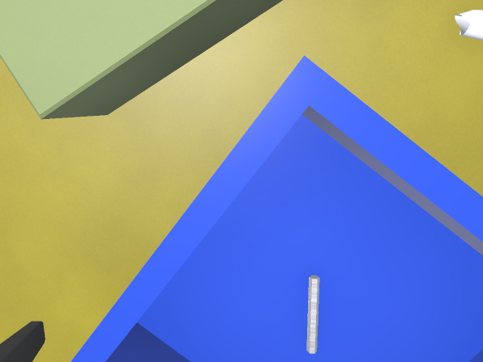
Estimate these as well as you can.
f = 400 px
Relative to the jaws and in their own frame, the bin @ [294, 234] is 2 cm to the right, 0 cm up and 6 cm forward.
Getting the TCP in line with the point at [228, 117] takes 1 cm to the left and 5 cm up.
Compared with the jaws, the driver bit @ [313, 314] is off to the right.
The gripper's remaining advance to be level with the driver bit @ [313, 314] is 6 cm.
